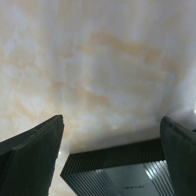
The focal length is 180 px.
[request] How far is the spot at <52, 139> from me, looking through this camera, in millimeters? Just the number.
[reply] 125
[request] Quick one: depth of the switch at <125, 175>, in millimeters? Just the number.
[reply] 159
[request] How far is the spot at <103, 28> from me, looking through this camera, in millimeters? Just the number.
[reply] 120
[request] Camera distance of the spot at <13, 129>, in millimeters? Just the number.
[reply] 205
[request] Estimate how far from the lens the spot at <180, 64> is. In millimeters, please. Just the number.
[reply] 119
